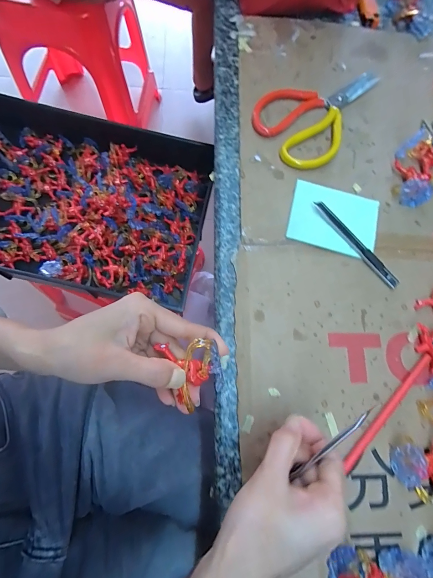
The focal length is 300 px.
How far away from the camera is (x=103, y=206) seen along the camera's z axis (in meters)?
0.535

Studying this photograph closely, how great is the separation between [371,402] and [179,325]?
0.212 metres

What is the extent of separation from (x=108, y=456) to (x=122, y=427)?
3.5 centimetres

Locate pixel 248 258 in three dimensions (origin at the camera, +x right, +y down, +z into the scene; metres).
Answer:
(0.034, -0.033, 0.326)

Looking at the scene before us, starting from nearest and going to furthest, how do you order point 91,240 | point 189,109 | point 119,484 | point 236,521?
point 236,521 < point 119,484 < point 91,240 < point 189,109

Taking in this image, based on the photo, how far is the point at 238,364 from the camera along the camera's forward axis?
299 mm

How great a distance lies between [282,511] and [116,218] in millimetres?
502

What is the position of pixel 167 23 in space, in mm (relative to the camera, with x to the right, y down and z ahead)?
(-238, -1300, 1467)

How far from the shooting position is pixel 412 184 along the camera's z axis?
1.129ft

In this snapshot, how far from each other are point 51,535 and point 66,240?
0.418 metres

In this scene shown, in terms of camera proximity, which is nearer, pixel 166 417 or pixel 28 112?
pixel 166 417

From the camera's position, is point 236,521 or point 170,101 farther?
point 170,101

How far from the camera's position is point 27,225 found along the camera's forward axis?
558mm

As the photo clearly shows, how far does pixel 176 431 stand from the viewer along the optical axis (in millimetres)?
372

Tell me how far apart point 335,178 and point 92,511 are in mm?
496

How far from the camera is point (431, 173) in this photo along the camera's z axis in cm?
36.7

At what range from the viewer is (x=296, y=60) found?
16.00 inches

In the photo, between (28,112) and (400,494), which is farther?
(28,112)

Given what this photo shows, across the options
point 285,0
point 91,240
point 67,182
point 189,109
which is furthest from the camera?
point 189,109

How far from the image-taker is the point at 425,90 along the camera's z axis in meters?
0.422

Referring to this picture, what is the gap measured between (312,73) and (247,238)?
0.266 m

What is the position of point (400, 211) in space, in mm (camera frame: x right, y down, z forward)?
(223, -94, 362)

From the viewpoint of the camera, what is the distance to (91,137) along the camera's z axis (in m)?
0.593
